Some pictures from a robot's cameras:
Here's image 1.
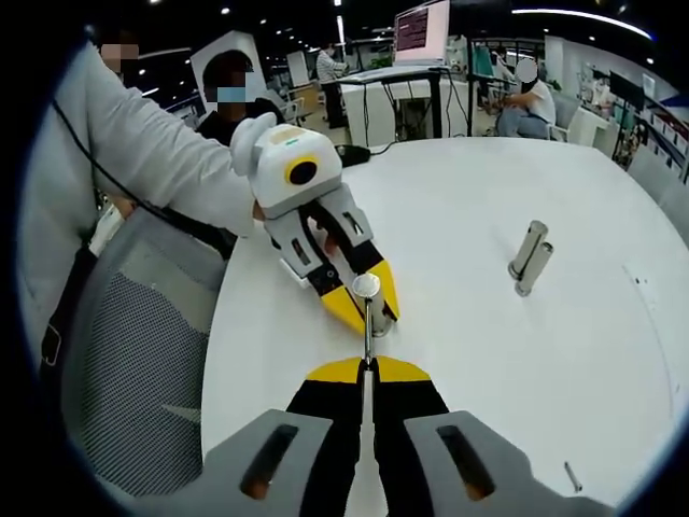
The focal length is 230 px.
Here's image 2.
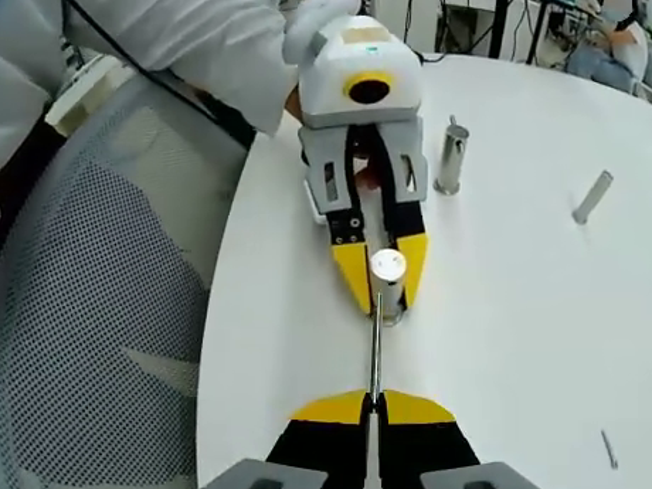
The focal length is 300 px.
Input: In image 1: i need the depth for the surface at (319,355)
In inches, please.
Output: 7.3in
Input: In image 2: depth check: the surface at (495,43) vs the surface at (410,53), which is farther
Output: the surface at (495,43)
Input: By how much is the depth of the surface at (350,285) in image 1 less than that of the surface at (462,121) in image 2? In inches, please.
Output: 3.6in
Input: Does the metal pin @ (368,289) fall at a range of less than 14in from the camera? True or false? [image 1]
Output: true
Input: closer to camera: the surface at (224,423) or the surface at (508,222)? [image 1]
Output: the surface at (224,423)
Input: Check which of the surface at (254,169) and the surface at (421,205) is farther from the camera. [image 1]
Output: the surface at (421,205)
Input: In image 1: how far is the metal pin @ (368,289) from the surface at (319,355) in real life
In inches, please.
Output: 3.4in
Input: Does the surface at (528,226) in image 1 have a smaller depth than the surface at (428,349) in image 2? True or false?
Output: false
